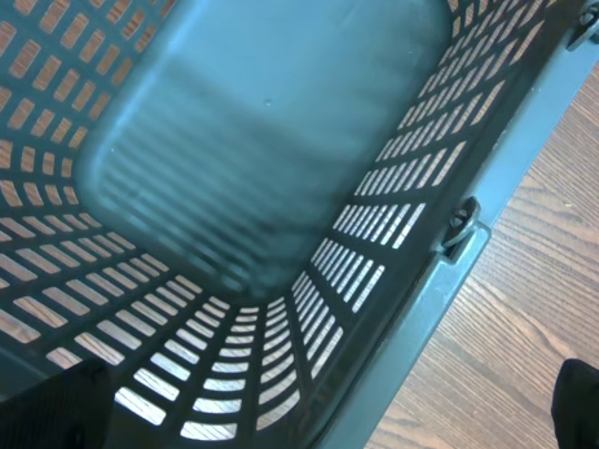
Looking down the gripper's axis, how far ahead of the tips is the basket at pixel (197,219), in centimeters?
30.0 centimeters
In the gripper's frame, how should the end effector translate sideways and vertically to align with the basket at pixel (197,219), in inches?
4.9 inches to the left / 3.7 inches down
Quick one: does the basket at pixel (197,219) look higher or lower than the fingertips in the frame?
higher
